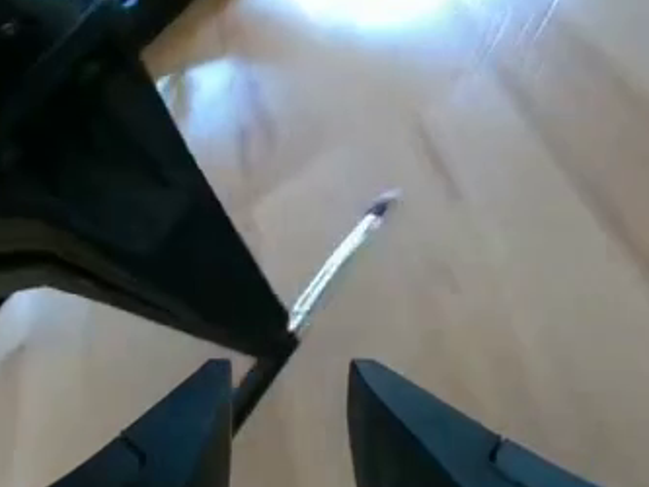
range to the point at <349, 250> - 0.203 m
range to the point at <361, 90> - 0.249 m
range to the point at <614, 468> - 0.126 m
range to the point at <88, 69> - 0.136 m
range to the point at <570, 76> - 0.190 m
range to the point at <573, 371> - 0.141 m
